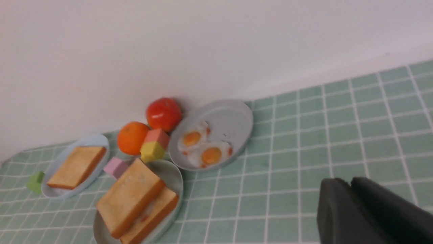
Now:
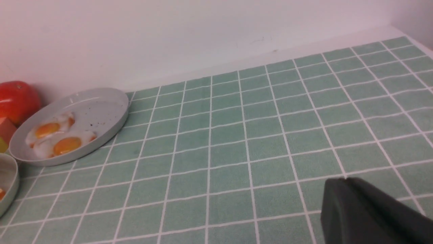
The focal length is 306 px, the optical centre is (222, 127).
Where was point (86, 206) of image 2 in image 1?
[237, 211]
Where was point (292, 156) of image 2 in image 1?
[412, 183]
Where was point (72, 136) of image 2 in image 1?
[213, 146]
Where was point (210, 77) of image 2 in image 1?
[322, 86]
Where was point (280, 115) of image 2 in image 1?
[397, 135]
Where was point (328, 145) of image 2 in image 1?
out of view
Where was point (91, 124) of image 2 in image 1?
[225, 135]
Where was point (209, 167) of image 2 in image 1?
hidden
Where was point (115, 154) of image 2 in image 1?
[249, 164]
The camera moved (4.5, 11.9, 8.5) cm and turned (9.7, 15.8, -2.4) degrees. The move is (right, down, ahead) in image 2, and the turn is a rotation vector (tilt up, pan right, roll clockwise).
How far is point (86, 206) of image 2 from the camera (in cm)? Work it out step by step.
Same point in image 1: (237, 211)
Lens distortion: small
Without the rotation = (237, 211) rotated by (-9.7, -15.8, 2.4) degrees = (144, 272)
Disparity in y = 272 − 206 = 66 px
Pixels from centre = 272 − 127 = 145 px
Depth = (focal length × move down − pixels from centre × move ahead) / disparity = (306 × 11.9 − 145 × 8.5) / 66 = (3641.4 − 1232.5) / 66 = 2408.9 / 66 = 36.5 cm
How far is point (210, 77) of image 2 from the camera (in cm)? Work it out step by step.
Same point in image 1: (322, 86)
Lens distortion: small
Without the rotation = (322, 86) rotated by (-9.7, -15.8, 2.4) degrees = (234, 141)
Disparity in y = 141 − 77 = 64 px
Pixels from centre = 141 − 127 = 14 px
Depth = (focal length × move down − pixels from centre × move ahead) / disparity = (306 × 11.9 − 14 × 8.5) / 64 = (3641.4 − 119) / 64 = 3522.4 / 64 = 55.0 cm
